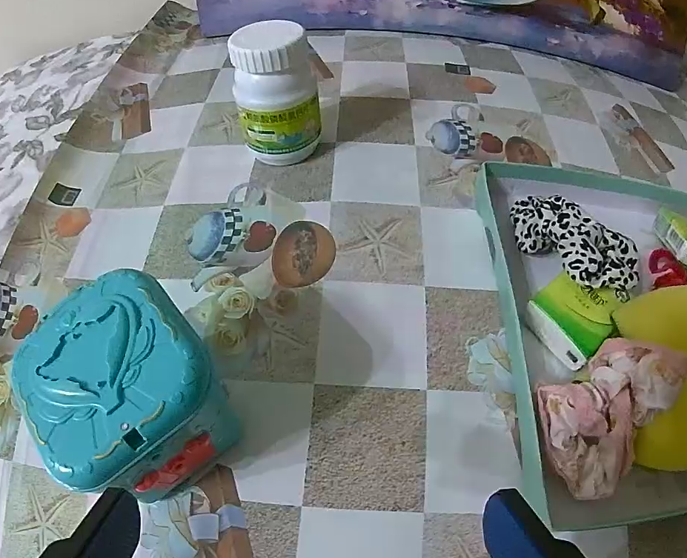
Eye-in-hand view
### Taking 50 centimeters as the threshold, is pixel (512, 362) beyond it from the camera?
No

### I'm trying to figure out if pixel (472, 293) or pixel (214, 493) is closer to the camera. Which?
Pixel (214, 493)

### How far are pixel (393, 319) and pixel (472, 293) from each other?
Approximately 5.3 centimeters

